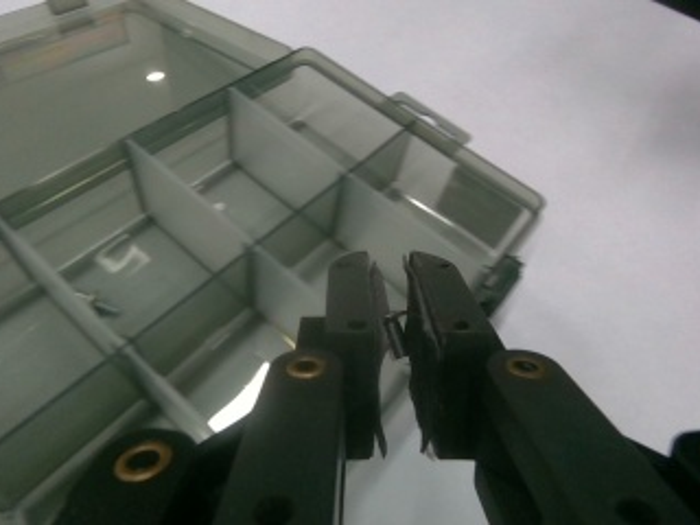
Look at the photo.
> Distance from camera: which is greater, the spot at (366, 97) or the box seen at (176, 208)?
The spot at (366, 97) is the farther one.
